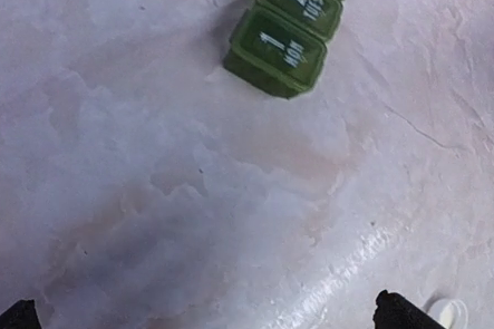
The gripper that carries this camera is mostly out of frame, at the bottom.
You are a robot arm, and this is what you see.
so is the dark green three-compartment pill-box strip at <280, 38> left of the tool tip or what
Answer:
no
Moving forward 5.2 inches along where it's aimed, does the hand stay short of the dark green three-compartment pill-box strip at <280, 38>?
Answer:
no
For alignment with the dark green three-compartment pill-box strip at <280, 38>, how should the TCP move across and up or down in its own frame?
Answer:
right 1.3 inches, then up 1.9 inches
